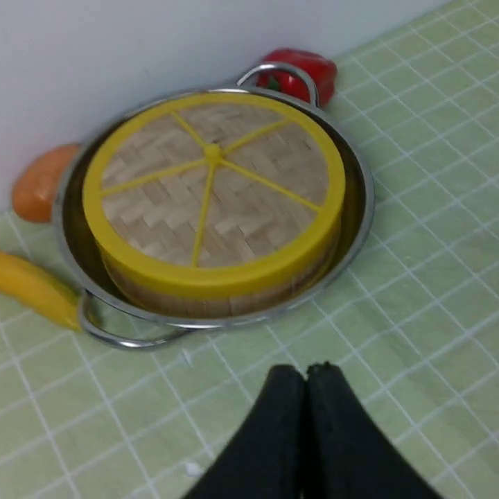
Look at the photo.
(1) From this photo, how wide is the lid? Give it in meters. Answer in a sentence.
Solution: I'd say 0.198 metres.
(2) what depth is the lid at
Give it in meters. Answer in a sentence.
Solution: The camera is 0.473 metres from the lid.
